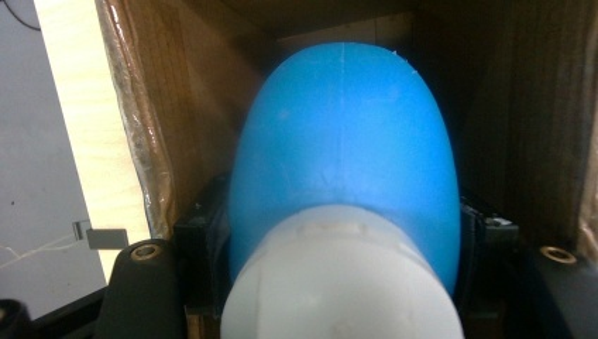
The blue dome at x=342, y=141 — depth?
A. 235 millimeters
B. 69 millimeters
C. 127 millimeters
B

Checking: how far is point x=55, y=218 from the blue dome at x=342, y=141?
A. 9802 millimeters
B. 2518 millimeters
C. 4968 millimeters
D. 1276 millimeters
D

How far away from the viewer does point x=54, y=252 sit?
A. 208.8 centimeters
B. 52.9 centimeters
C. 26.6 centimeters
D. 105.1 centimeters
D

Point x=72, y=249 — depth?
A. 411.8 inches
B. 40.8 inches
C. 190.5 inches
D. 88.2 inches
B

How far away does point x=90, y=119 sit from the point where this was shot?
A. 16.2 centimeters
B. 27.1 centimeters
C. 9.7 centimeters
B

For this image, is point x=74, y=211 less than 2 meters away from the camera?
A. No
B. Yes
B

